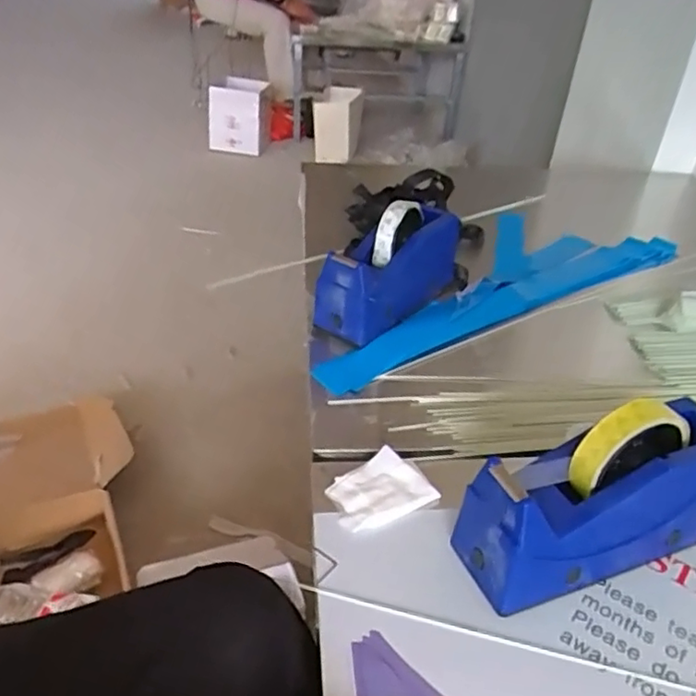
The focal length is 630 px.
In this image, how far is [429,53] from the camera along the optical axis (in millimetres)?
2677

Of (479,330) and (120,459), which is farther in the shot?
(120,459)

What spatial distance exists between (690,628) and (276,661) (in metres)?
0.279

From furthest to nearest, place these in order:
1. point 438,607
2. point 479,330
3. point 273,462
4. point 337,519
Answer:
point 273,462 → point 479,330 → point 337,519 → point 438,607

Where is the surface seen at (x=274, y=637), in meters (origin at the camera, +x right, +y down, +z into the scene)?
(-0.046, 0.182, 0.394)

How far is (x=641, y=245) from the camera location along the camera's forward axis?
0.891 m

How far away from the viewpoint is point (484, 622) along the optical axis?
0.425 m

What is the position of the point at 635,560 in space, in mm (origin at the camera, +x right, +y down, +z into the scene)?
(208, 154, 453)

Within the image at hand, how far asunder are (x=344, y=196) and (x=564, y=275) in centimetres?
54.3

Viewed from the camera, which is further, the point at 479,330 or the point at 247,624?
the point at 479,330

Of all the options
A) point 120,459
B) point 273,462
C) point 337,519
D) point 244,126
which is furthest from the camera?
point 244,126

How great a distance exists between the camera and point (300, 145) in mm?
2660

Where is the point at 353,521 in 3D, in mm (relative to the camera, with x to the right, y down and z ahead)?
(4, 135, 488)

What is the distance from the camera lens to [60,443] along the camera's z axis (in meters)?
1.125

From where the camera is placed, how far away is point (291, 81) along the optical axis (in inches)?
106.56

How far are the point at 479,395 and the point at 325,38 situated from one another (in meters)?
2.376

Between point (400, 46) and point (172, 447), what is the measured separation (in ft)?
6.474

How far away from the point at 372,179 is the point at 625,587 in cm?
83.2

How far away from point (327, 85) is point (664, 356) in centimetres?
240.2

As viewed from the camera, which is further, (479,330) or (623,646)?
(479,330)

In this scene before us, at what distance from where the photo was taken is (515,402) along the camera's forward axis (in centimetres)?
61.5

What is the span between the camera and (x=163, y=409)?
1.413 m

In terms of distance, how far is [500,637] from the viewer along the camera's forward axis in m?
0.417
